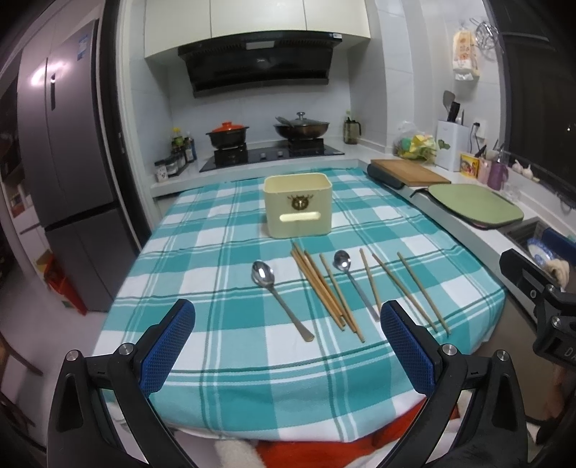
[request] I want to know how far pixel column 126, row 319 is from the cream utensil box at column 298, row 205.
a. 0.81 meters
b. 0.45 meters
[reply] b
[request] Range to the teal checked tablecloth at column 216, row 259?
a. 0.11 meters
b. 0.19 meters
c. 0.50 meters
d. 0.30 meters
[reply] c
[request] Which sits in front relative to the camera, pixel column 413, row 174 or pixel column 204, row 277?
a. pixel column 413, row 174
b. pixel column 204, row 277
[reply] b
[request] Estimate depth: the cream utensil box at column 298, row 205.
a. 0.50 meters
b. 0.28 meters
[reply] a
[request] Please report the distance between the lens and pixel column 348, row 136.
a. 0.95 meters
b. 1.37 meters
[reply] b
